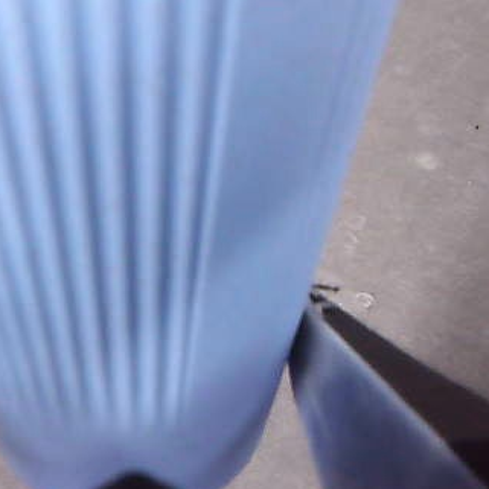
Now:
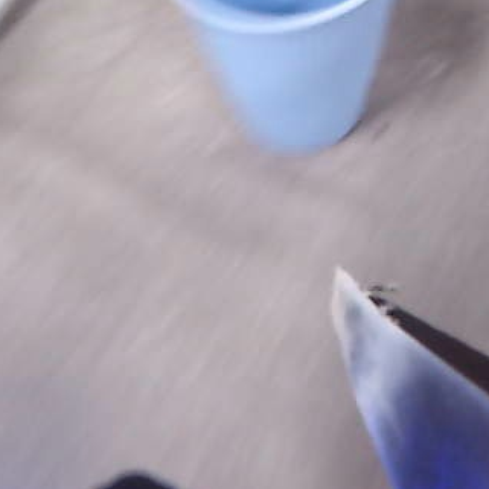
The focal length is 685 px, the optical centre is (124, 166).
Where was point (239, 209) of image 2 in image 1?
hidden
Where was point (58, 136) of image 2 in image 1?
hidden
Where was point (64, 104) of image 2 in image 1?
hidden
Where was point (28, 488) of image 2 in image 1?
out of view
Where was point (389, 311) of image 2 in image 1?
on the gripper
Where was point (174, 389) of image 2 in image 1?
out of view
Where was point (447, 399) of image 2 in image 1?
on the gripper
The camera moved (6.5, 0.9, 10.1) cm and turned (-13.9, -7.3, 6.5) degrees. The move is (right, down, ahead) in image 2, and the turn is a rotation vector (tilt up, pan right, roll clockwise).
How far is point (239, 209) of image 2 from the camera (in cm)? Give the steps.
Same point in image 1: hidden, so can't triangulate
Estimated depth ≈ 31.3 cm
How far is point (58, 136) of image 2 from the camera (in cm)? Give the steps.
Same point in image 1: hidden, so can't triangulate
Estimated depth ≈ 36.0 cm
